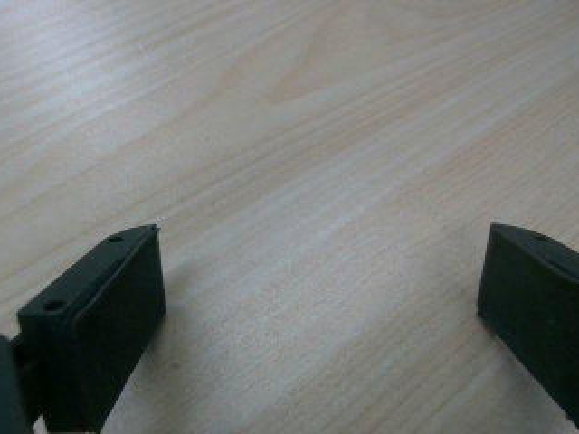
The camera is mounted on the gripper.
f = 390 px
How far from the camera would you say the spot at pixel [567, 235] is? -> ~4.7 in
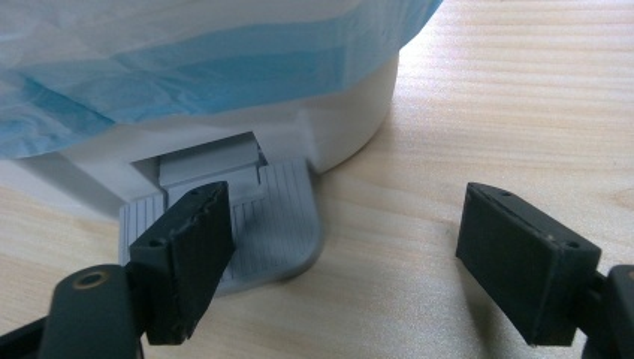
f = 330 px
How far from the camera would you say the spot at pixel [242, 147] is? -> ~4.9 in
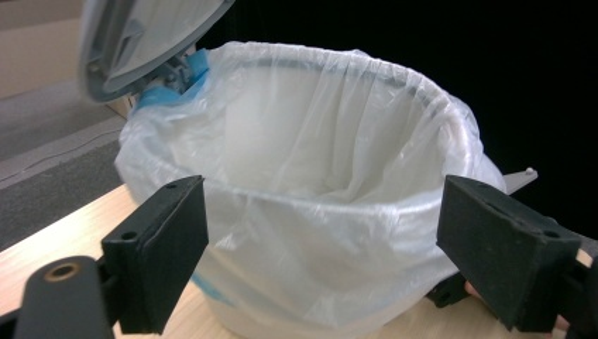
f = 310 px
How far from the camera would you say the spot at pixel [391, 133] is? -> ~10.8 in
